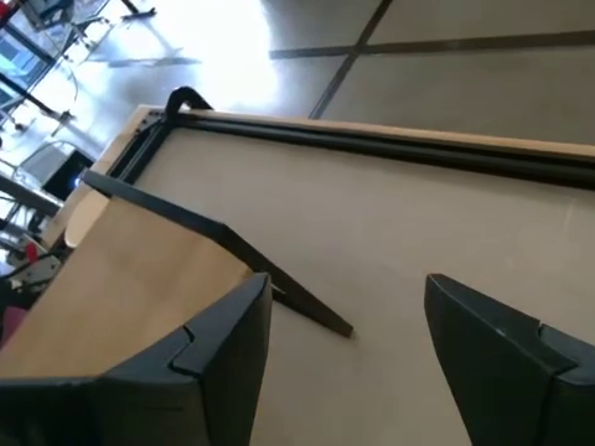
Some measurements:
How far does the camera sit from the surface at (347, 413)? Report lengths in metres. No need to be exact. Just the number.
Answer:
0.31
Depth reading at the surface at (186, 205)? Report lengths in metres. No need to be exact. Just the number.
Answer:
0.57
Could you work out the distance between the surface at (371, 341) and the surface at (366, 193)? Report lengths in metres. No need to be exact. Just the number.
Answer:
0.15
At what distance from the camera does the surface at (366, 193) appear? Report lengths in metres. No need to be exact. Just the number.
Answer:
0.42
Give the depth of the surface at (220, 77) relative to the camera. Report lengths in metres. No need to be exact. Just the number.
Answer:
2.65
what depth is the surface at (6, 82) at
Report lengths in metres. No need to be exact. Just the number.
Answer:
3.62
